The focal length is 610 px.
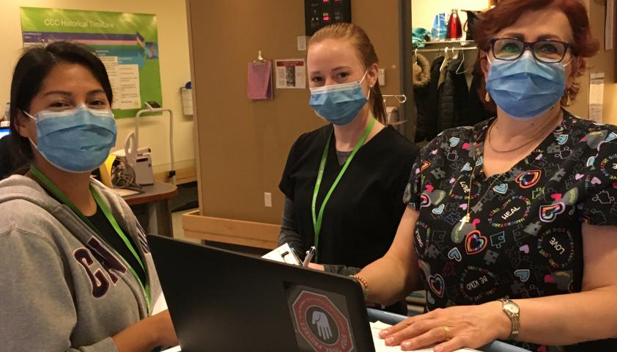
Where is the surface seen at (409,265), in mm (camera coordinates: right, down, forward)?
(252, 223, 1519)

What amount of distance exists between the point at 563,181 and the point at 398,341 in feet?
1.68

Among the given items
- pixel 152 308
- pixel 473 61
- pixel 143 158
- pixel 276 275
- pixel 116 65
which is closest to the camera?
pixel 276 275

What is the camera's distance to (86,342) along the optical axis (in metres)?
1.27

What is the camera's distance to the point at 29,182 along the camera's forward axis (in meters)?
1.34

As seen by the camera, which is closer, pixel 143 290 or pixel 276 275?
pixel 276 275

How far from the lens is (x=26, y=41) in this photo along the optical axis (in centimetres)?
541

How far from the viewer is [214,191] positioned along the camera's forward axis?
472 cm

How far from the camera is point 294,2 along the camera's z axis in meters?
4.04

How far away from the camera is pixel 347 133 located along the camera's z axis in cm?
193

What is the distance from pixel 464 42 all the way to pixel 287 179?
3340 mm

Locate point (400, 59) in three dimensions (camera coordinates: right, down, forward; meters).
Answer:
(0.55, -0.70, 3.65)

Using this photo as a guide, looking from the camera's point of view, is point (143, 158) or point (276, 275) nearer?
point (276, 275)

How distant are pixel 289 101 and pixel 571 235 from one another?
3.11m

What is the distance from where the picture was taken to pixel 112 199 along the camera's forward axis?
1.59m

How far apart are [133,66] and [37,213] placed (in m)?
5.25

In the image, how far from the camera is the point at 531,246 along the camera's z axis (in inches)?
49.0

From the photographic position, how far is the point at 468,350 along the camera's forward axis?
103cm

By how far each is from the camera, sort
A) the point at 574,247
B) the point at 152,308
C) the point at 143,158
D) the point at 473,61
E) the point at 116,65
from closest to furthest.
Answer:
the point at 574,247
the point at 152,308
the point at 143,158
the point at 473,61
the point at 116,65

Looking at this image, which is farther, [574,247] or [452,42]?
[452,42]

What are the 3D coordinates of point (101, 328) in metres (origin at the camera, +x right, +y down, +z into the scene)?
(-0.44, 0.32, 1.29)

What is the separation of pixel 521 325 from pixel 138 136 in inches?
219

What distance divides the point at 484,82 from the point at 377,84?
0.49 metres
